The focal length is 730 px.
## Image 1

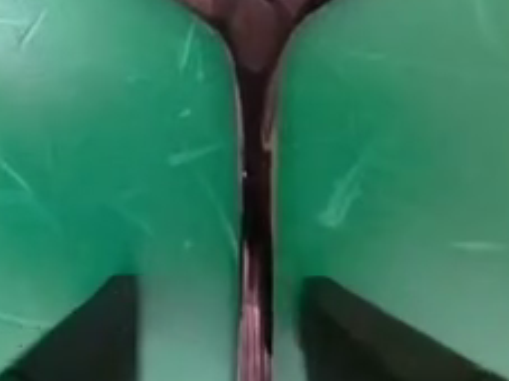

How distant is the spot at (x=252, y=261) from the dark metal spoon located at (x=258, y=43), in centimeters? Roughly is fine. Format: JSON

{"value_cm": 3}

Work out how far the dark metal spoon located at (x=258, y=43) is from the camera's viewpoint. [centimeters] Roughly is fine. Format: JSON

{"value_cm": 9}

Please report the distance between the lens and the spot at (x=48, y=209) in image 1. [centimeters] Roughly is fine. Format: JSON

{"value_cm": 10}

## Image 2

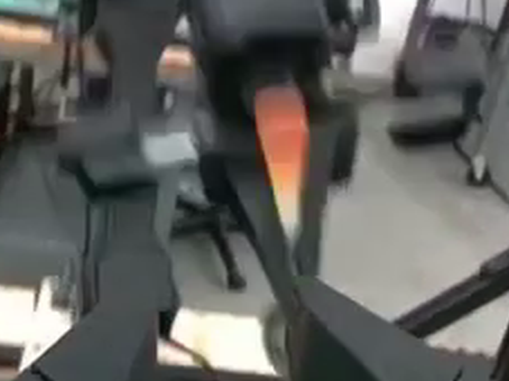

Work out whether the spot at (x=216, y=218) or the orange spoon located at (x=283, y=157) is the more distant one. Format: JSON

{"value": "spot at (x=216, y=218)"}

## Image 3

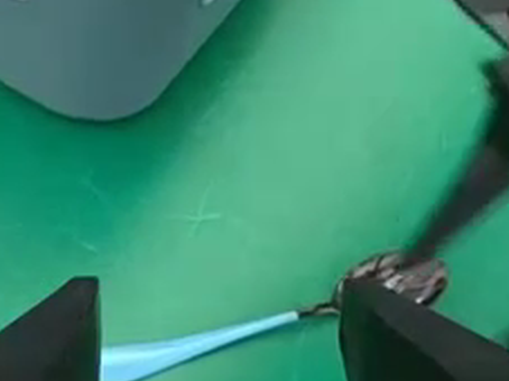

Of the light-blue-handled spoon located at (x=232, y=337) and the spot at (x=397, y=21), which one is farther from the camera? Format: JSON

{"value": "spot at (x=397, y=21)"}

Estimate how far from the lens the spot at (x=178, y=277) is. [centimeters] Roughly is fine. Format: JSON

{"value_cm": 33}

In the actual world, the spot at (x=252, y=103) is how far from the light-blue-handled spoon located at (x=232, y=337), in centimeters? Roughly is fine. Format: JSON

{"value_cm": 14}

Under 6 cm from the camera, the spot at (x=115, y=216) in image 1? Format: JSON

{"value": false}

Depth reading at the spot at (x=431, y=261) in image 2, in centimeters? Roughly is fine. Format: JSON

{"value_cm": 295}

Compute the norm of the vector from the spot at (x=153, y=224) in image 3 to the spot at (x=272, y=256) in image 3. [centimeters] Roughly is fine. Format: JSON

{"value_cm": 6}

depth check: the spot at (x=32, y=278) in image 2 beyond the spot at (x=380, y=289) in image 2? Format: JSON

{"value": false}

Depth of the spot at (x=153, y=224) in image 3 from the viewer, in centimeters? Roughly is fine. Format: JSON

{"value_cm": 34}

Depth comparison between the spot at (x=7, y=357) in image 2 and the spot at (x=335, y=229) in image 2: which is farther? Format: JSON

{"value": "spot at (x=335, y=229) in image 2"}

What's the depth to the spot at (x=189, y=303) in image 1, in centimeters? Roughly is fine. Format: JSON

{"value_cm": 10}

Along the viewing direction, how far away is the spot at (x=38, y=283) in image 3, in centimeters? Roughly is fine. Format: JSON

{"value_cm": 31}

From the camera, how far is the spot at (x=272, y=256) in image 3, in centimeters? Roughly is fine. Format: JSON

{"value_cm": 35}

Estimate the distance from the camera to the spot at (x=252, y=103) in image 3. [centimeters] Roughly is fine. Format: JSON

{"value_cm": 40}

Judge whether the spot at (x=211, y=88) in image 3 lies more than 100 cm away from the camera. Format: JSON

{"value": false}

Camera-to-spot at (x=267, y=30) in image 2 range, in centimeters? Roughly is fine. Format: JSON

{"value_cm": 31}

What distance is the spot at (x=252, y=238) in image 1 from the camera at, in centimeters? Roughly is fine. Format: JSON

{"value_cm": 10}

